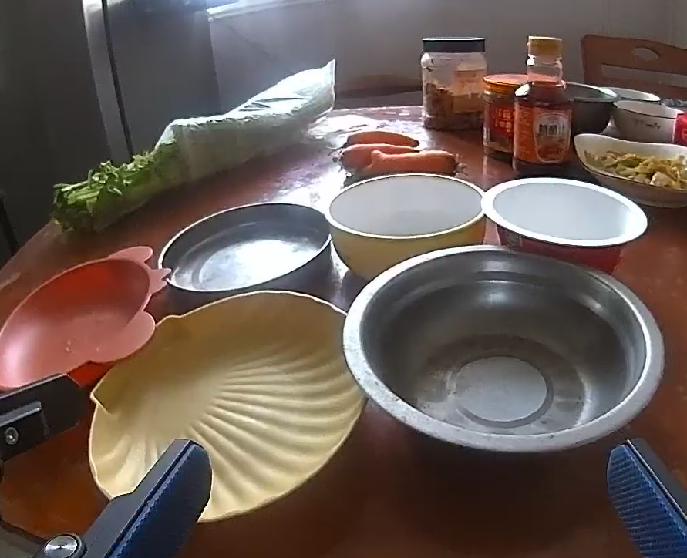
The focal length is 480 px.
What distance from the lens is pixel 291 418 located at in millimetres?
222

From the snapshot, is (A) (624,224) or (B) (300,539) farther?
(A) (624,224)

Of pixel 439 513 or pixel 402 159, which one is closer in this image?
pixel 439 513

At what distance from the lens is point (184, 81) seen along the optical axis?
125.9 cm

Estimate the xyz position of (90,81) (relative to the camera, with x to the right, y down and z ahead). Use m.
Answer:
(-0.566, -0.431, 0.872)

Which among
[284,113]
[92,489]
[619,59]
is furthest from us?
[619,59]

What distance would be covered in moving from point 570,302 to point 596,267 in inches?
1.25

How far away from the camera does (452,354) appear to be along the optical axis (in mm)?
250

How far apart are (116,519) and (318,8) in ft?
5.099

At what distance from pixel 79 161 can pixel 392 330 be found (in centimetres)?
103.5

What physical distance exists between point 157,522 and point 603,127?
697mm

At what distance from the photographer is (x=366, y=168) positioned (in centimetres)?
49.7

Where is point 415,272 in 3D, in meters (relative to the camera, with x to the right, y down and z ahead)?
(0.038, -0.004, 0.253)

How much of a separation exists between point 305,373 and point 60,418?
137 millimetres

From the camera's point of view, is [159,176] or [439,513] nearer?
[439,513]

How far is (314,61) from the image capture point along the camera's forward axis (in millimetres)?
1429

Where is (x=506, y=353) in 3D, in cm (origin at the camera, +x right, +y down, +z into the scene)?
(8.8, 4.0, 24.6)

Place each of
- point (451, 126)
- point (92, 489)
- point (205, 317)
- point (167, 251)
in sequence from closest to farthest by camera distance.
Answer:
point (92, 489) < point (205, 317) < point (167, 251) < point (451, 126)

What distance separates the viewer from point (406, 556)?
0.522 ft

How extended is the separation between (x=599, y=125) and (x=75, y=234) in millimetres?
691

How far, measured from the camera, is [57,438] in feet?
0.756

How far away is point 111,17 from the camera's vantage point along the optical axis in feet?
2.897

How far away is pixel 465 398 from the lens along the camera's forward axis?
0.223 metres
